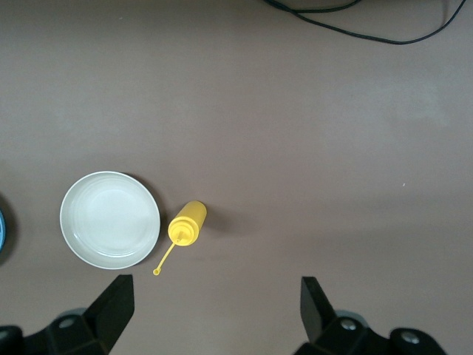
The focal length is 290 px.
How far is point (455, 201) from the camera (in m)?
0.575
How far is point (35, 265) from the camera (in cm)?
59.9
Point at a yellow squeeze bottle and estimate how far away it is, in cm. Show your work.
Pixel: (186, 225)
Opposite edges: (168, 235), (191, 243)
Span in the image = √((191 − 168)² + (243 − 235)²) = 24 px
Real span ≈ 3.7 cm
Distance = focal length × real span ÷ span in the image = 290 × 3.7 ÷ 24 = 44.7 cm
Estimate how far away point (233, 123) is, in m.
0.561
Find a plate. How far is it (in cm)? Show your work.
Pixel: (109, 217)
Opposite edges: (60, 220), (160, 220)
Span in the image = 160 − 60 = 100 px
Real span ≈ 19.8 cm
Distance = focal length × real span ÷ span in the image = 290 × 19.8 ÷ 100 = 57.4 cm
